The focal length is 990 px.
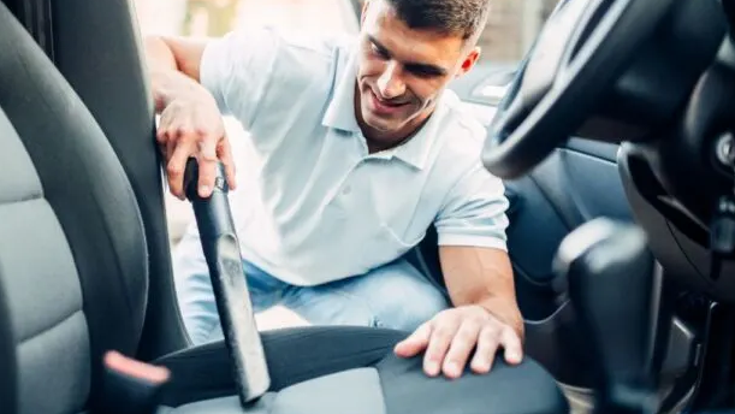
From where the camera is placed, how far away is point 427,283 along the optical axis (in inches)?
60.1

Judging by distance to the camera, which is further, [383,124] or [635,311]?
[383,124]

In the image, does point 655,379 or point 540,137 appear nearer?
point 540,137

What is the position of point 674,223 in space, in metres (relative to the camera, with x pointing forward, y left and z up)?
(1.04, -0.32, -0.02)

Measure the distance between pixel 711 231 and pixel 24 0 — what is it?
0.73 m

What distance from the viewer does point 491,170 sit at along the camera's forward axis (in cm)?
96

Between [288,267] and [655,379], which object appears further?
[288,267]

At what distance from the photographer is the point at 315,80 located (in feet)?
4.99

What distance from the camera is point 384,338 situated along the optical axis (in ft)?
3.43

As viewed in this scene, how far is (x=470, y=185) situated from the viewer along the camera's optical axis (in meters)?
1.49

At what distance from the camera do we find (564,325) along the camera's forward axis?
1346mm

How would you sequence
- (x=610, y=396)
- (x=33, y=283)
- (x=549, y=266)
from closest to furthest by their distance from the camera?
(x=610, y=396) < (x=33, y=283) < (x=549, y=266)

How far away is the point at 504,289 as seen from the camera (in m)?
1.37

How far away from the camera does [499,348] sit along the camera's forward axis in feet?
3.24

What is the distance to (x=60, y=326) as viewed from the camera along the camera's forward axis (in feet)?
2.92

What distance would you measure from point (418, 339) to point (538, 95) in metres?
0.27

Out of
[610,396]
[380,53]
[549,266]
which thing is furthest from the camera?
[549,266]

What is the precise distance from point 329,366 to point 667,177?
1.28 ft

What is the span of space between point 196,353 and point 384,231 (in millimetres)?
503

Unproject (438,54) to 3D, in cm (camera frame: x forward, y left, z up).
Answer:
(140, -10, 22)

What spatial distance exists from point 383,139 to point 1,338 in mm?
853

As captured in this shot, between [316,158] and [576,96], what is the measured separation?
0.75 metres

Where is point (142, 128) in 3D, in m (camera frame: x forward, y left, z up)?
(1.11, 0.25, 0.09)
